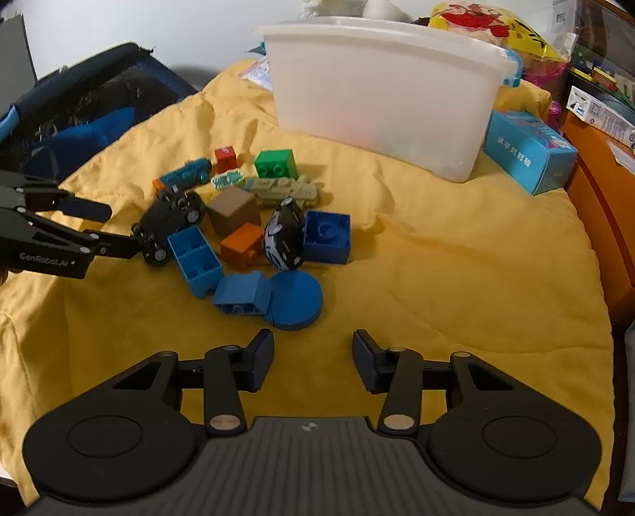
How far back from the lens is the spot at x=501, y=278? Measure in cm. 18.3 cm
depth from camera for the spot at x=488, y=101
Measure in cm. 19.0 cm
Could you check which is nearer to the camera, the spot at x=154, y=386 or the translucent white plastic bin near x=380, y=99? the spot at x=154, y=386
Give me the range from the camera to the spot at x=345, y=243. Measure in cm. 19.6 cm
depth from camera for the spot at x=440, y=67
Measure in cm. 18.6 cm
Give me the direct distance from the translucent white plastic bin near x=380, y=99 to the spot at x=68, y=294. Measure in cm. 32.4 cm
Estimate the camera's range to the spot at x=476, y=309. Measure in cm. 17.0 cm
